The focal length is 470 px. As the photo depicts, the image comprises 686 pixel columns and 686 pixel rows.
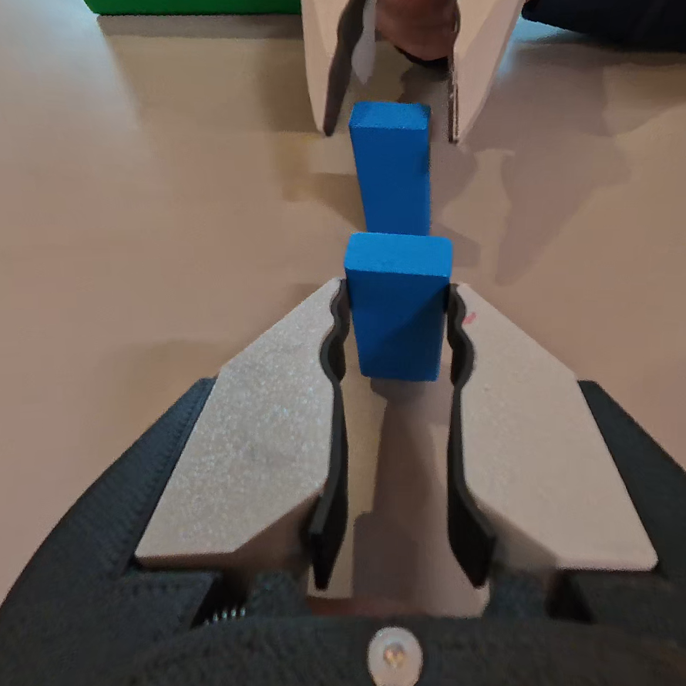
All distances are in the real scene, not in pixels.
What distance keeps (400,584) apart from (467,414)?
0.093 meters

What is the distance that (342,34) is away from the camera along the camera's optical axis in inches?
6.40

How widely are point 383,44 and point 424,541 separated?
0.298m

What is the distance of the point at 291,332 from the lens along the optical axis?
0.360ft

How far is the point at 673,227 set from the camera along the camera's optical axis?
0.199 meters

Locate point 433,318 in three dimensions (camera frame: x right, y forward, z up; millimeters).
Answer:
(28, 140, 8)

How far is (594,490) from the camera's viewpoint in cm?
6.9

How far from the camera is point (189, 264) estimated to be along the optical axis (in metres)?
0.232

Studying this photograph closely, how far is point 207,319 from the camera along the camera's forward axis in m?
0.215

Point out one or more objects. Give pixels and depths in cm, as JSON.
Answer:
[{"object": "grey table", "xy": [81, 314], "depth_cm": 22.7}, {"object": "blue rectangular block", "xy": [397, 308], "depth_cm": 14.0}]

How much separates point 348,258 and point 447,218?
0.108m

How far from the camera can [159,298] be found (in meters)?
0.225

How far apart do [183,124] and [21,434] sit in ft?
0.614

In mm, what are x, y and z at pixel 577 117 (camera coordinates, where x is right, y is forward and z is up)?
(130, 243, 125)

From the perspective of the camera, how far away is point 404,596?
150mm
